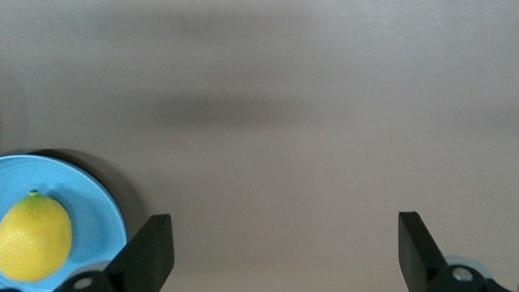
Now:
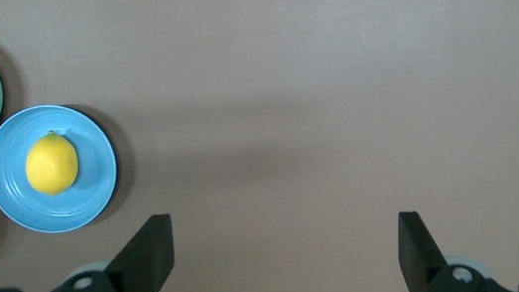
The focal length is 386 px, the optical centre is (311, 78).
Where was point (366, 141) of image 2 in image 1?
[468, 228]
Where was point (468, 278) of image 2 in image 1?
on the gripper
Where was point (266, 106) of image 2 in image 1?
[341, 175]
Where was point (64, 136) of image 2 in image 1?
[51, 195]
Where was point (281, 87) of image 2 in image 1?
[364, 151]
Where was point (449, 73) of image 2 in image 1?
out of view
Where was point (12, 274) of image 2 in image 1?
out of view
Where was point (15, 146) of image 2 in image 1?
out of view
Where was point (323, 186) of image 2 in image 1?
[402, 279]
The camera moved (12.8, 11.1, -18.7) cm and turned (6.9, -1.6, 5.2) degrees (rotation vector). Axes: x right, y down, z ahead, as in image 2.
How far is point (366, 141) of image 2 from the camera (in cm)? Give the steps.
In image 1: (468, 228)
Lens distortion: small
Without the rotation = (468, 228) rotated by (-6.9, 1.6, -5.2) degrees = (506, 270)
Shift in x = 506 - 366 = 140 px
Pixels from centre = 506 - 311 = 195 px
Depth = (focal length * move right - pixels from centre * move ahead) / shift = (386 * 12.8 - 195 * (-18.7)) / 140 = (4940.8 - (-3646.5)) / 140 = 8587.3 / 140 = 61.3 cm
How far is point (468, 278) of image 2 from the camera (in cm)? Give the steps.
In image 1: it moves with the camera, so can't triangulate
Depth ~ 10.1 cm
